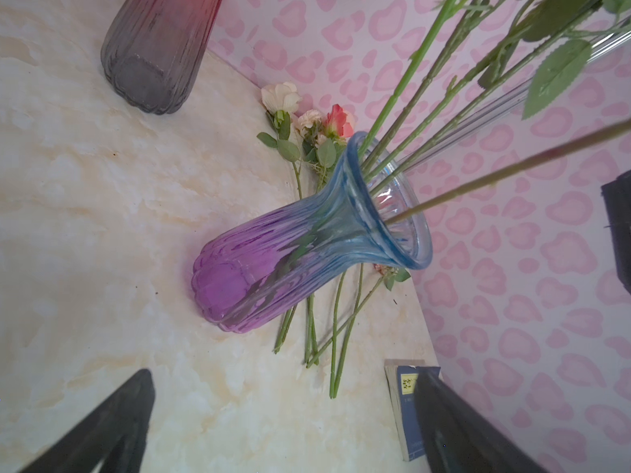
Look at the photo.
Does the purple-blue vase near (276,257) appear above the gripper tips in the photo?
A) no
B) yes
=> B) yes
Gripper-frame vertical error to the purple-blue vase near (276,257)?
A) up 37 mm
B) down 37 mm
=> B) down 37 mm
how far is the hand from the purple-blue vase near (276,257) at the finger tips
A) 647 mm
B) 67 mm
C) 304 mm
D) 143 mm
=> D) 143 mm
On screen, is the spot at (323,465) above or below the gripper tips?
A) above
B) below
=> B) below
